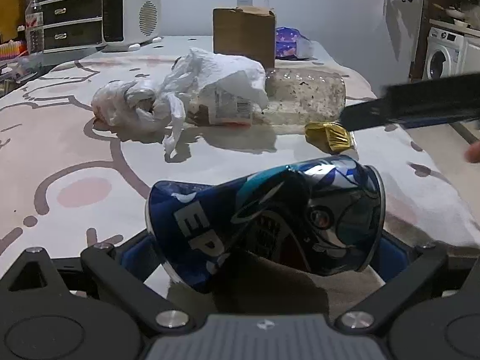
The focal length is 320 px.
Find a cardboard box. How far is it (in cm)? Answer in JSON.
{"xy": [245, 29], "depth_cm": 41.9}
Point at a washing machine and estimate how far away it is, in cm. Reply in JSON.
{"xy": [446, 44], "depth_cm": 246.0}
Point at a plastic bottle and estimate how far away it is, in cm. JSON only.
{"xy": [33, 12], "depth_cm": 79.8}
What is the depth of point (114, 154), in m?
0.29
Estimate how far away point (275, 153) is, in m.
0.31
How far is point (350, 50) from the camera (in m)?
1.13
